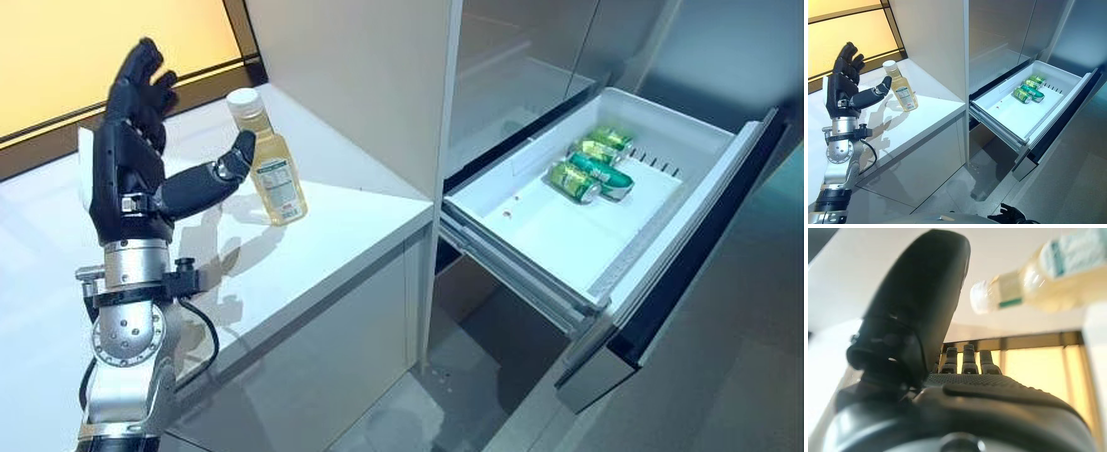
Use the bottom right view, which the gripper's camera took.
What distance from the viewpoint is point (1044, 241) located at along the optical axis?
285 mm

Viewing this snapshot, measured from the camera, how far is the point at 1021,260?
32.9cm

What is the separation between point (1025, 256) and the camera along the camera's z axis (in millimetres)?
318
